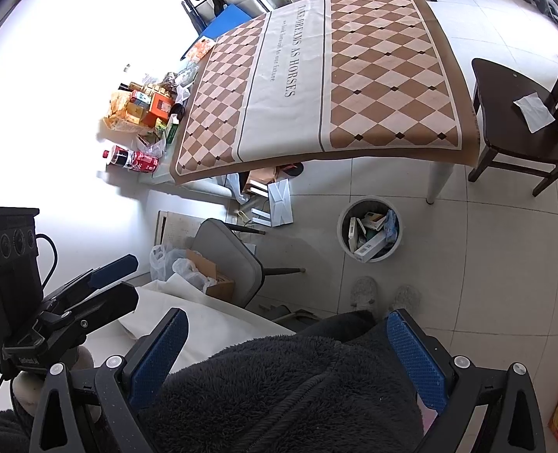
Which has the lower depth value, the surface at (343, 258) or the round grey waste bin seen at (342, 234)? Looks like the round grey waste bin seen at (342, 234).
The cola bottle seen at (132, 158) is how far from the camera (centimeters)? Depth: 79.8 centimetres.
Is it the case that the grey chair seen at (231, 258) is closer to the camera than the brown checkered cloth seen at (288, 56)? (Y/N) N
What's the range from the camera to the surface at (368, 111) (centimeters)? Around 44.6 centimetres.
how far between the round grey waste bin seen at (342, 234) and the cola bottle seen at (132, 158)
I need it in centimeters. Somewhere around 89.8 centimetres.
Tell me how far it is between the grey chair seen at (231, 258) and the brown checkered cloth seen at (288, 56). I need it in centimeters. My estimate is 76.3 centimetres.
